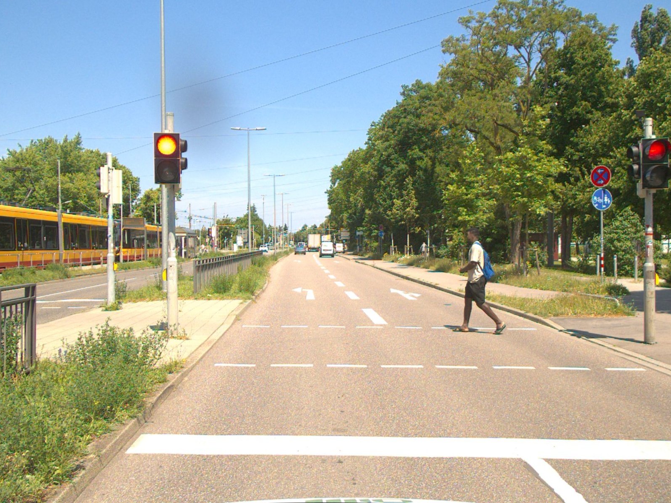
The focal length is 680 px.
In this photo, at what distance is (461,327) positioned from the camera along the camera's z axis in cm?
1221

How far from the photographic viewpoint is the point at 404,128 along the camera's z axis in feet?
201

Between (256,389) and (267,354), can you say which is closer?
(256,389)

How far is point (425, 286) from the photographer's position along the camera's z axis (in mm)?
25505

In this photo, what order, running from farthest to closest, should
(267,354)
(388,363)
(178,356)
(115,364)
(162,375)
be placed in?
(267,354), (388,363), (178,356), (162,375), (115,364)

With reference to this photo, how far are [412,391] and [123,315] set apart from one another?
8303 millimetres

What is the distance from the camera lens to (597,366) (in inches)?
347

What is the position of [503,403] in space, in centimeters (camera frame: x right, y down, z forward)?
(166, 143, 674)

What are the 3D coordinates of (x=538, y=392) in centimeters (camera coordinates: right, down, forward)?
(216, 143, 723)

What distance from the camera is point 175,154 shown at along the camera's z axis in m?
10.1

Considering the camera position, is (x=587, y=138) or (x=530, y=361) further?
(x=587, y=138)

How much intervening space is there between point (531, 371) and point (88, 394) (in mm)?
5447

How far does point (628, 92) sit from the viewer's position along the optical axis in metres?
34.3

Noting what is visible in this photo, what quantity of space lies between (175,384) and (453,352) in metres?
4.39

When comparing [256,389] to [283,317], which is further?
[283,317]

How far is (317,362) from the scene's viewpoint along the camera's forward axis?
877cm

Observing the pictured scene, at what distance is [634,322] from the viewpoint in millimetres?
12753

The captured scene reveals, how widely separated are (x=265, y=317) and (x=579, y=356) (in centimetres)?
656

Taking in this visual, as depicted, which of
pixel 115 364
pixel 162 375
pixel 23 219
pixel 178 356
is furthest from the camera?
pixel 23 219

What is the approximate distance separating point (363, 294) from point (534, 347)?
35.0ft

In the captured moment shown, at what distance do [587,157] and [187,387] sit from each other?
34.9m

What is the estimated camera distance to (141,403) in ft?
18.4

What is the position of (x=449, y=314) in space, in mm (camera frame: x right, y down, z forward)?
(2505, 1312, 14933)
